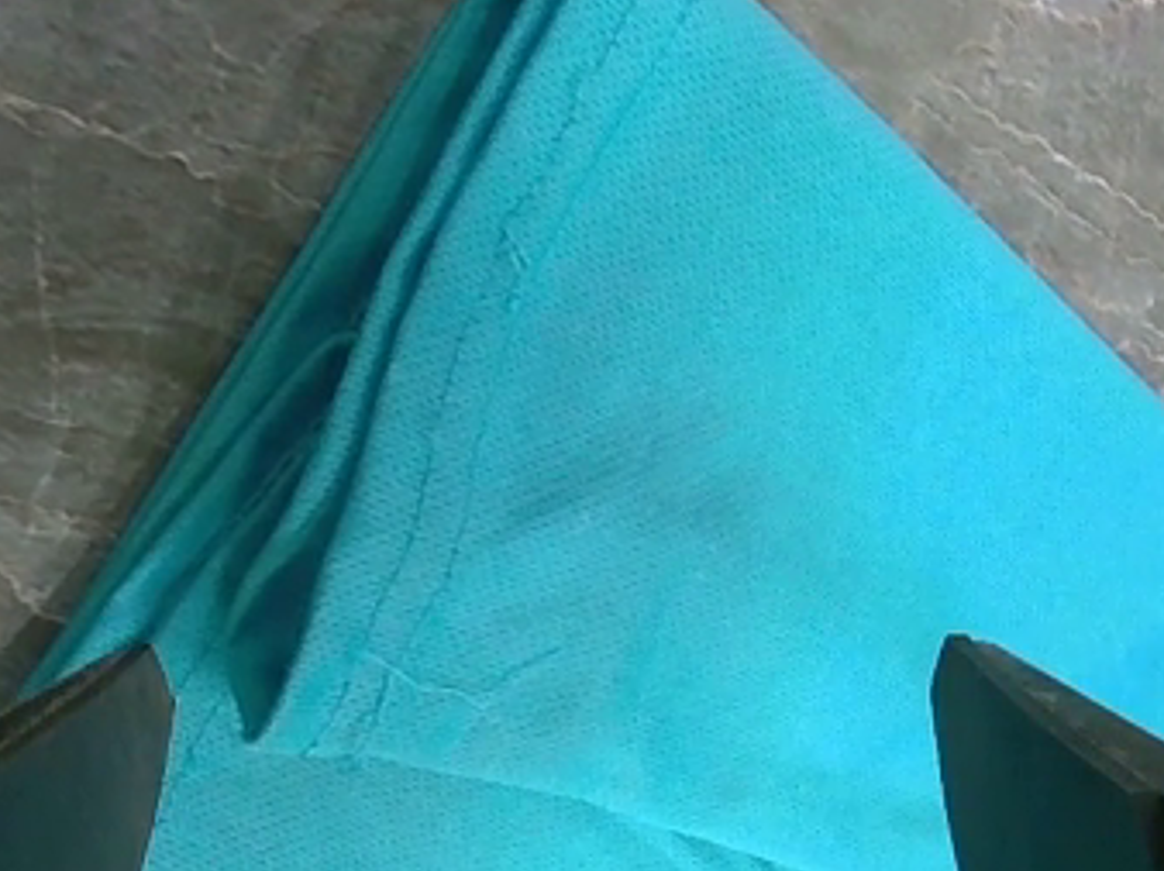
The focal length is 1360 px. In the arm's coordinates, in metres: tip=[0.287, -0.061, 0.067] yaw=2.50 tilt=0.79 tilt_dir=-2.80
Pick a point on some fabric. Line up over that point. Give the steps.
Fabric: pixel (576, 525)
Spot straight below the gripper: (420, 598)
Error right in the picture ≈ 0.026 m
Error up in the picture ≈ 0.006 m
Picture right, in the arm's axes = (cos(yaw), sin(yaw)) = (cos(2.50), sin(2.50)) = (-0.801, 0.598)
Picture up, in the arm's axes = (-sin(yaw), cos(yaw)) = (-0.598, -0.801)
Move = error right * picture right + error up * picture up = 0.026 * (-0.801, 0.598) + 0.006 * (-0.598, -0.801) = (-0.024, 0.011) m
Goal = tip + move = (0.287, -0.061) + (-0.024, 0.011) = (0.263, -0.050) m
Length of the move = sqrt((-0.024)^2 + 0.011^2) = 0.026 m
Lined up to begin with (within 0.02 m)? 0.026 >= 0.02, so no
